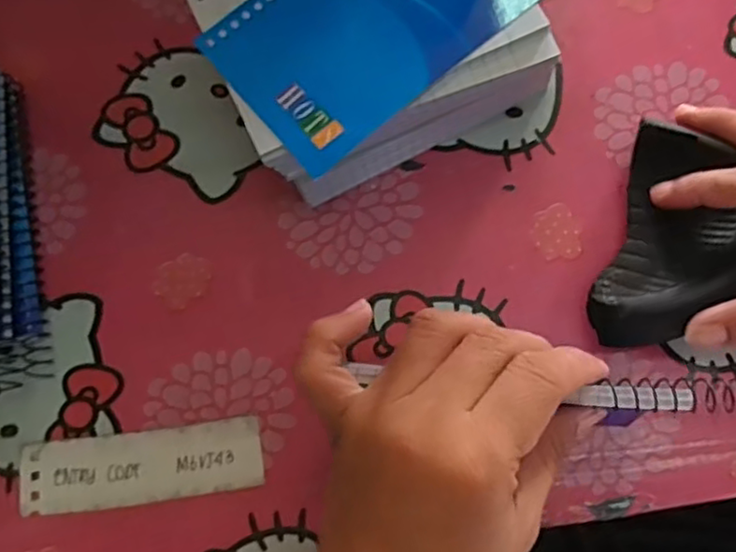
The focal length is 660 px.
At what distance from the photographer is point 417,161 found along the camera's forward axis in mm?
324

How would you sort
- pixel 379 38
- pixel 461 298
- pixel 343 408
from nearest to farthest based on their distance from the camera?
pixel 343 408 < pixel 379 38 < pixel 461 298

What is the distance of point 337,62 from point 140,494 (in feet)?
0.68

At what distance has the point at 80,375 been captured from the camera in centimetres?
31.8

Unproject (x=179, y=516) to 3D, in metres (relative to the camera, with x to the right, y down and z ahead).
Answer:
(-0.082, 0.107, 0.298)

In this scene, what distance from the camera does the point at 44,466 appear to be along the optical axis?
1.014 feet

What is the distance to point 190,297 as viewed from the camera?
32.0cm

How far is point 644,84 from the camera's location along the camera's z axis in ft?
1.05

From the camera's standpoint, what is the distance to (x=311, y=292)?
0.32 meters

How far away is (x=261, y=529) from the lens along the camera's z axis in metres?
0.29

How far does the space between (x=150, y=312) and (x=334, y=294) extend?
0.09 m

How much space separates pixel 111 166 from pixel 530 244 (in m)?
0.21

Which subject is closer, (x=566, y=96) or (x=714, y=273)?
(x=714, y=273)

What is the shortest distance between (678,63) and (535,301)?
0.472 feet

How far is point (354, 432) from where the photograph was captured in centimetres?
20.3

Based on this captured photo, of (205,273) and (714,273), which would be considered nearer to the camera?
(714,273)

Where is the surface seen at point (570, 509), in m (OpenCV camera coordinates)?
(0.091, 0.104, 0.278)

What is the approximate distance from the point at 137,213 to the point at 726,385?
290 millimetres

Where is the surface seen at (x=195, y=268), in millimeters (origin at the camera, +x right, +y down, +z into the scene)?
(-80, -3, 325)

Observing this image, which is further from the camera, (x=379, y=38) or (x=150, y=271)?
(x=150, y=271)

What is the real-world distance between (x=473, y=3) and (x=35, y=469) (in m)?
0.28

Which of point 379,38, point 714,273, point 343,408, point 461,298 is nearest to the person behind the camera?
point 343,408

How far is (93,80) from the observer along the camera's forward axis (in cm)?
35.4
